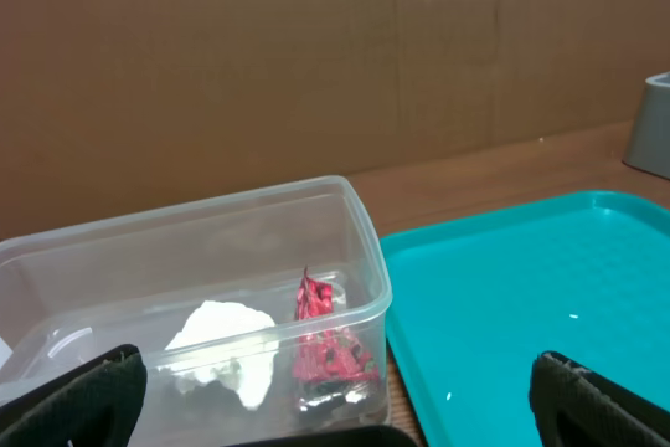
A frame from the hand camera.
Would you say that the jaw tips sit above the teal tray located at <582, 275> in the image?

no

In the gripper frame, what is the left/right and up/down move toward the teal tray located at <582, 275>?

0.212 m to the right; 0.120 m down

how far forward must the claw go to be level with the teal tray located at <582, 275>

0.224 m

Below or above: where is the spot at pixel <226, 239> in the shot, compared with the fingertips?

above

